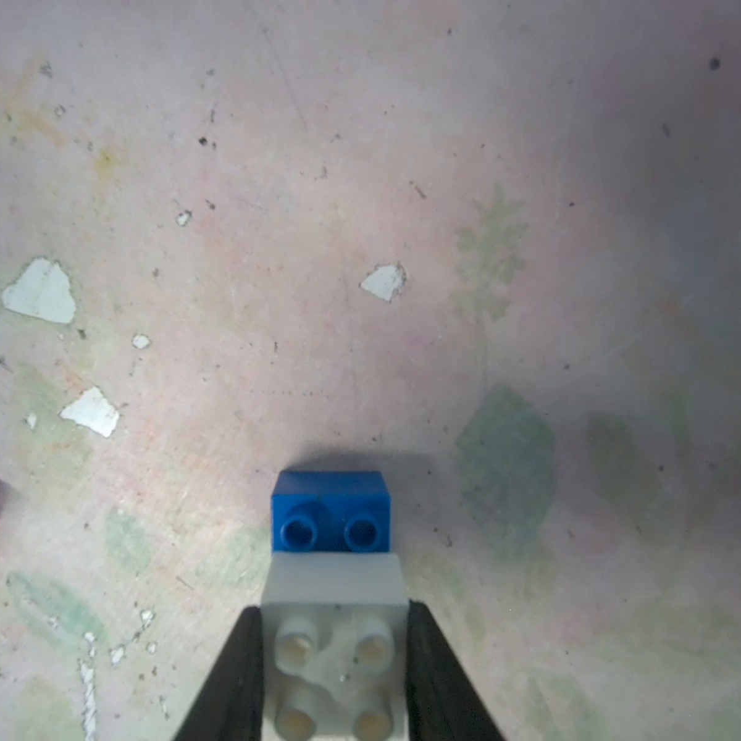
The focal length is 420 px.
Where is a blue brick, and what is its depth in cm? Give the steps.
Location: (333, 510)
Edge pixels: (271, 511), (390, 512)
Size in pixels = √((390 - 271)² + (512 - 511)²) = 119 px
Physical size ≈ 3.0 cm
Depth = focal length · physical size / size in pixels = 420 · 3.0 / 119 = 10.6 cm
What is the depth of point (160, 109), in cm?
12.0
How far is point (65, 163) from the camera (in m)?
0.12
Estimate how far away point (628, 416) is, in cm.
12.8
